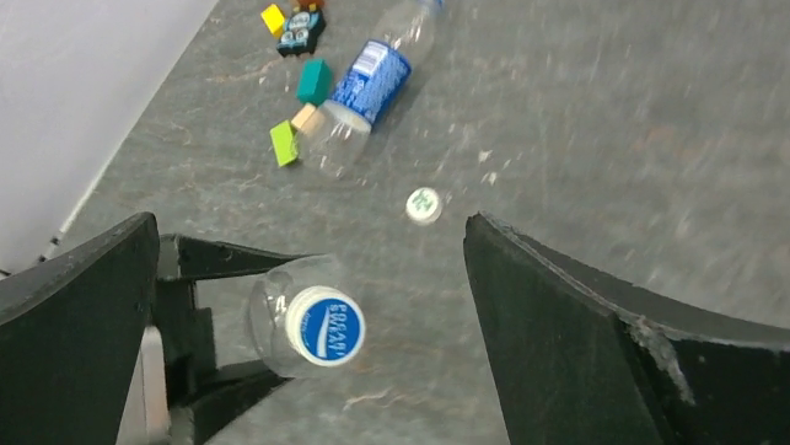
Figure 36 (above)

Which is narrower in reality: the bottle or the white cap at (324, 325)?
the white cap
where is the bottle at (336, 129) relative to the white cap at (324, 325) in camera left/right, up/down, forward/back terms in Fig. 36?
1.6 cm right, 9.7 cm up, 33.6 cm forward
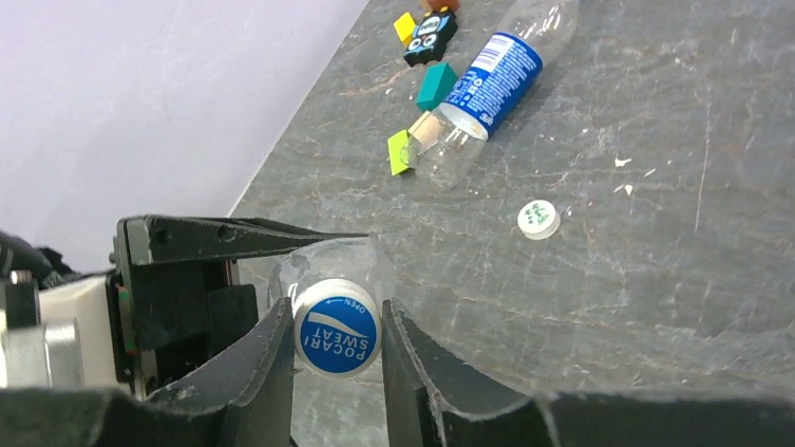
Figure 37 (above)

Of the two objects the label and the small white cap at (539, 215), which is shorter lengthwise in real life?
the small white cap
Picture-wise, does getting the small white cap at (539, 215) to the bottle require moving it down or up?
up
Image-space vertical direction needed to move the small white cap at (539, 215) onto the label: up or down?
up
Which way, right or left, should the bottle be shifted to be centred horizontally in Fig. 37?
left
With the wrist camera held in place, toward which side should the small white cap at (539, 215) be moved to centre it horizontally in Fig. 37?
left
